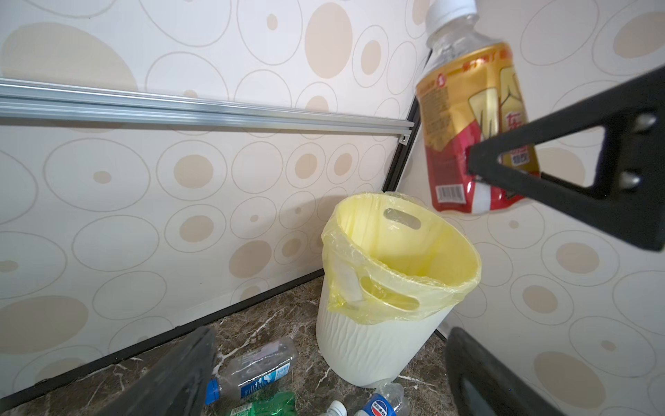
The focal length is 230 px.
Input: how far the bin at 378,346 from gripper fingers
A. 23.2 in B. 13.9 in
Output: B.
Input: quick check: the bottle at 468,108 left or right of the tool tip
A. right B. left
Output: A.
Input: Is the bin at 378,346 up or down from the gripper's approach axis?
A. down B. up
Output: A.
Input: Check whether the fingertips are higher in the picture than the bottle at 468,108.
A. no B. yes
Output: A.
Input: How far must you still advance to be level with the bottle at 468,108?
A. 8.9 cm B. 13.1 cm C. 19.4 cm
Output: A.
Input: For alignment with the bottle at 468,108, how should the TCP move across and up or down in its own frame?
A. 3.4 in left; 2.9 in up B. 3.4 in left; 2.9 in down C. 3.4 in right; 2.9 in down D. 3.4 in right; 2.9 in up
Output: D.
